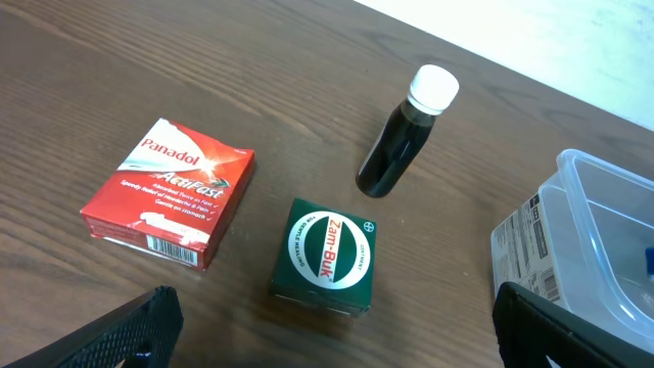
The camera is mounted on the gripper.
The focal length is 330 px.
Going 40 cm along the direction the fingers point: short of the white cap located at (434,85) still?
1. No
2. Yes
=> 1
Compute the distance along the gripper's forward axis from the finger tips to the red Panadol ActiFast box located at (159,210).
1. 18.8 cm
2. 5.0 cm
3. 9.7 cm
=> 3
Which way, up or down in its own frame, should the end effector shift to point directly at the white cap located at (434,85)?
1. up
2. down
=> 1
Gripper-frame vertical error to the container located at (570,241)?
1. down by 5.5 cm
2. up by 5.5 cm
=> 1
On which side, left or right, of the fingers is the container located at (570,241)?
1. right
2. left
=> 1
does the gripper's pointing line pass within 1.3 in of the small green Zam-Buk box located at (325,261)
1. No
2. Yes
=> 1
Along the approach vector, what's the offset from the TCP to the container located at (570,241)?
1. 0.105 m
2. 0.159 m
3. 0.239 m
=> 1
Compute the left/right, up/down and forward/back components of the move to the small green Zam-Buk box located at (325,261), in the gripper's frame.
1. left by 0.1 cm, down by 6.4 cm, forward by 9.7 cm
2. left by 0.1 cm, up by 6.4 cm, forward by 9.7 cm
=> 1
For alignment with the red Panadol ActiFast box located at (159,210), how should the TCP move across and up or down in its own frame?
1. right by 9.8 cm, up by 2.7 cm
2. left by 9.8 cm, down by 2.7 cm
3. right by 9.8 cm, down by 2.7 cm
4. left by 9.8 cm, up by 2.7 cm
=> 2
